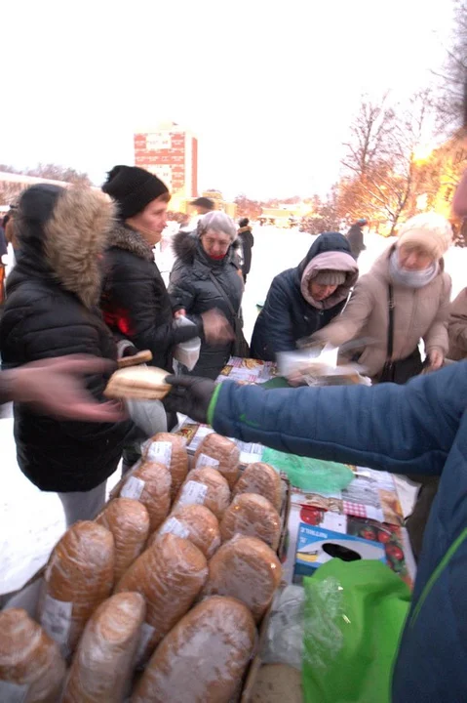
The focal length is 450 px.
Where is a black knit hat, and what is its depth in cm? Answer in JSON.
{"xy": [133, 188], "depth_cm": 156.8}
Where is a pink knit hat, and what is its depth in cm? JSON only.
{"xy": [427, 233], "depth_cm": 180.0}
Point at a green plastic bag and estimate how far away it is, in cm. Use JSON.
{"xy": [310, 472], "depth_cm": 139.5}
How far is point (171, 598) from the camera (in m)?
0.919
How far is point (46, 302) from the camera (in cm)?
114.1
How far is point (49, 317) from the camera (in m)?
1.140
